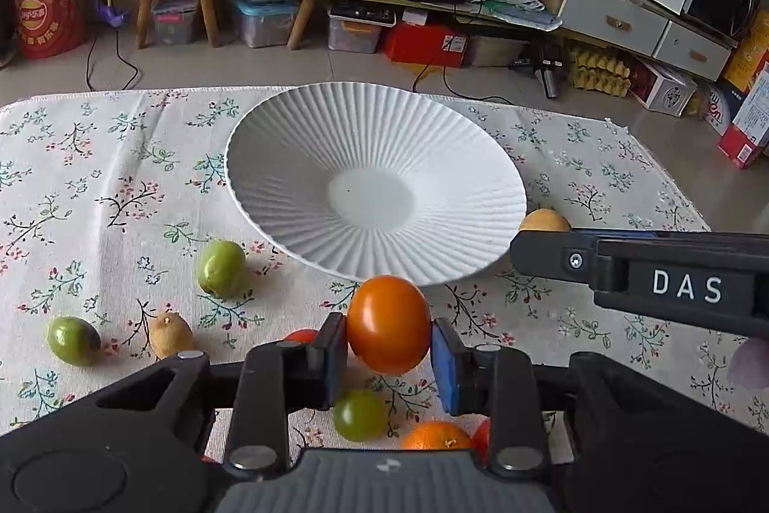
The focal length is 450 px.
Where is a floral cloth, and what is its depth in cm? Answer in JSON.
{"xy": [83, 205], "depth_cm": 27.4}
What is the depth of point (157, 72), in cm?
99.1
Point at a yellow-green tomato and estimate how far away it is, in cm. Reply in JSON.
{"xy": [220, 271], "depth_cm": 24.3}
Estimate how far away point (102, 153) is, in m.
0.313
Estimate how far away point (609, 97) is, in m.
1.479
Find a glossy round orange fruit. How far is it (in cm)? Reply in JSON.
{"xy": [389, 317], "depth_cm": 14.2}
